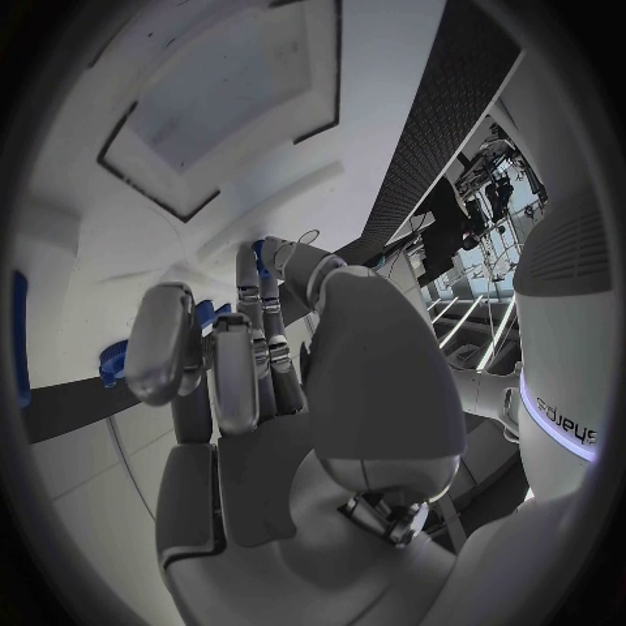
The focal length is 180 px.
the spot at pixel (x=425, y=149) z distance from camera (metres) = 0.12
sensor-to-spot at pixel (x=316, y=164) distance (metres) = 0.09
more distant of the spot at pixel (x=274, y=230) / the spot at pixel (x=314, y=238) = spot at pixel (x=314, y=238)
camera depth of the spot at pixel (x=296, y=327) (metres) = 1.29
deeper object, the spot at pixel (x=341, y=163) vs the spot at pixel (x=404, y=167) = spot at pixel (x=404, y=167)
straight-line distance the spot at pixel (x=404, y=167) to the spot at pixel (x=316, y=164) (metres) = 0.11
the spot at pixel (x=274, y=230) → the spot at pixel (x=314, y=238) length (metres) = 0.06
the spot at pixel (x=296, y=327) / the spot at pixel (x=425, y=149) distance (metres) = 1.21
